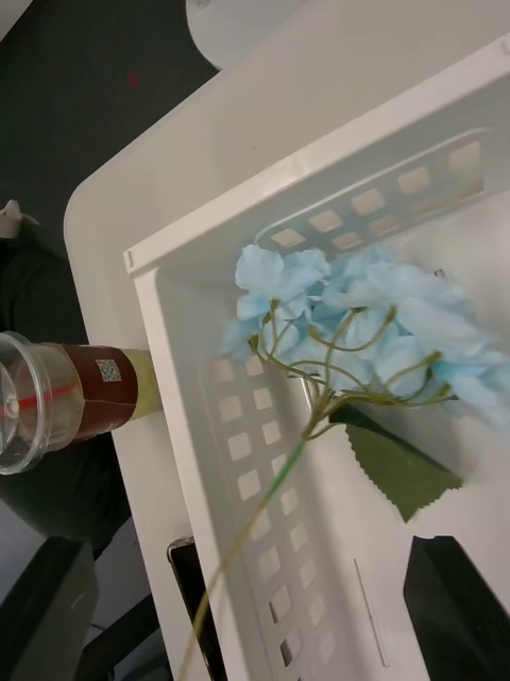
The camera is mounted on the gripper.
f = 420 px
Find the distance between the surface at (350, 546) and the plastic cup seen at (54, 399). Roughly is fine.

23 centimetres.

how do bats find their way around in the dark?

most bats make high-pitched calls and listen for the echoes.

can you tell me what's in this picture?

a robot gripper is over a white plastic basket holding a fake light blue flower, with a drink cup and a phone beside it on a white table.

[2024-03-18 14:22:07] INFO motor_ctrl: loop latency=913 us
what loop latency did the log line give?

913 us

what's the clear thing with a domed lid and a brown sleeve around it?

a plastic drink cup

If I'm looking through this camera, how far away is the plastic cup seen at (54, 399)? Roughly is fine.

27 centimetres.

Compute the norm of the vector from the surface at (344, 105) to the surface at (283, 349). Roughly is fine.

19 centimetres.

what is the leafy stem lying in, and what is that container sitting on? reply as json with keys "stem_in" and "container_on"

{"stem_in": "white plastic basket", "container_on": "white table"}

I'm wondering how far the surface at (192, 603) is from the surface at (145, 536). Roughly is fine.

8 centimetres.

